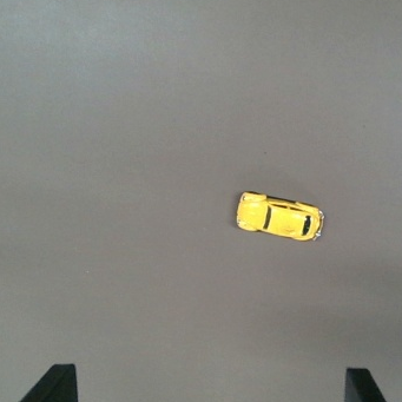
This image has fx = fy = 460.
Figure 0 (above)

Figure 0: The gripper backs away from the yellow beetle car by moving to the left.
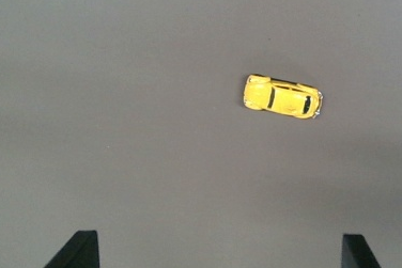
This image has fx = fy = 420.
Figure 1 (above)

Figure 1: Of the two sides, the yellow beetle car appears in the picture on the right.
